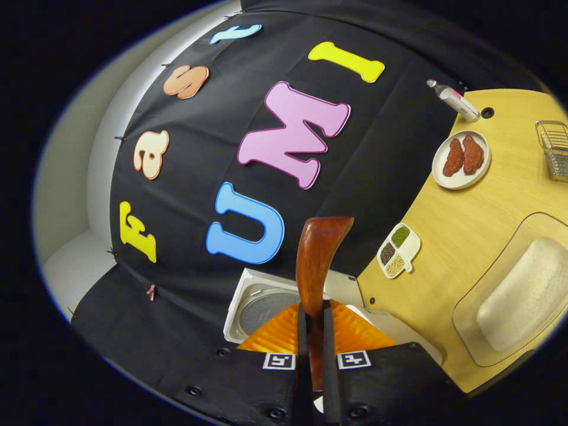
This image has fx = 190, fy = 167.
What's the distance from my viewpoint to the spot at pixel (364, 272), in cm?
Somewhere near 63.8 centimetres.
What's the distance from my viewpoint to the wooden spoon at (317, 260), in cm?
Somewhere near 10.3 centimetres.
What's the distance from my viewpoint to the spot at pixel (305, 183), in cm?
Somewhere near 63.4 centimetres.
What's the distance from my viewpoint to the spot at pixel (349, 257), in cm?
Somewhere near 70.8 centimetres.
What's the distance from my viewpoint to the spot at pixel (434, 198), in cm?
Somewhere near 41.0 centimetres.
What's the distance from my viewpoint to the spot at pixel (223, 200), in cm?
Somewhere near 69.6 centimetres.
